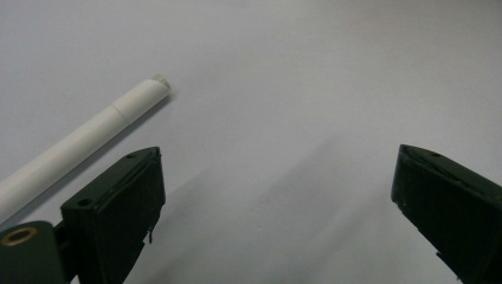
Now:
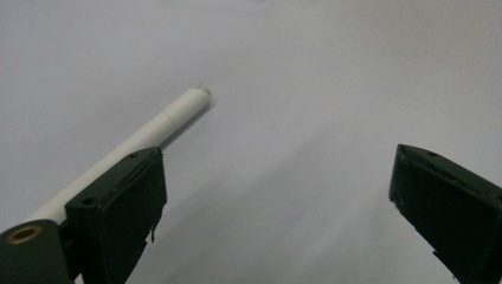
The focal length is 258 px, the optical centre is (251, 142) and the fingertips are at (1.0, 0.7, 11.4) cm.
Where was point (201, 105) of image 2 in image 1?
[158, 99]
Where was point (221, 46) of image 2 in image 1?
[186, 36]
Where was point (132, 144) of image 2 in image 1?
[73, 141]
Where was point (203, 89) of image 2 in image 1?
[160, 80]
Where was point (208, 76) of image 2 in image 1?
[168, 67]
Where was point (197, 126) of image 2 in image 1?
[153, 121]
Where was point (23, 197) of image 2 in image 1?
out of view
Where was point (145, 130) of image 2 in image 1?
[90, 125]
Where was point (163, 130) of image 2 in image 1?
[112, 125]
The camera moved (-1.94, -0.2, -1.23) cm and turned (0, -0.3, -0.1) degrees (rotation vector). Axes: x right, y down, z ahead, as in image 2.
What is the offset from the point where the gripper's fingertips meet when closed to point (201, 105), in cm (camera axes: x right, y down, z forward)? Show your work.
Same point in image 1: (158, 99)
Lens distortion: small
With the camera's turn undone = (158, 99) rotated by (0, 0.3, 0.1) degrees = (160, 99)
Parallax in x = 160 - 201 = -41 px
Pixels from centre = 160 - 251 = -91 px
Depth = (focal length · move right - pixels from centre · move ahead) / parallax = (258 · (-1.94) - (-91) · (-1.23)) / (-41) = (-500.52 - 111.93) / (-41) = -612.45 / (-41) = 14.9 cm
Right of the camera = (x - centre x) · depth / focal length = (201 - 251) · 14.9 / 258 = -2.9 cm
Down from the camera = (y - centre y) · depth / focal length = (105 - 142) · 14.9 / 258 = -2.1 cm
Offset = (right, down, depth) - fingertips = (-2.9, -2.1, 14.9) - (1.0, 0.7, 11.4) = (-3.9, -2.8, 3.5) cm
If I closed now, would that point be between the fingertips? no
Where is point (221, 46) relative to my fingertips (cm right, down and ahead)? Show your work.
Same point in image 1: (186, 36)
Lens distortion: small
With the camera's turn undone = (186, 36) rotated by (0, 0.3, 0.1) degrees = (188, 36)
Parallax in x = 188 - 221 = -33 px
Pixels from centre = 188 - 251 = -63 px
Depth = (focal length · move right - pixels from centre · move ahead) / parallax = (258 · (-1.94) - (-63) · (-1.23)) / (-33) = (-500.52 - 77.49) / (-33) = -578.01 / (-33) = 17.5 cm
Right of the camera = (x - centre x) · depth / focal length = (221 - 251) · 17.5 / 258 = -2.0 cm
Down from the camera = (y - centre y) · depth / focal length = (46 - 142) · 17.5 / 258 = -6.5 cm
Offset = (right, down, depth) - fingertips = (-2.0, -6.5, 17.5) - (1.0, 0.7, 11.4) = (-3.0, -7.2, 6.1) cm
If I closed now, would that point be between the fingertips? no
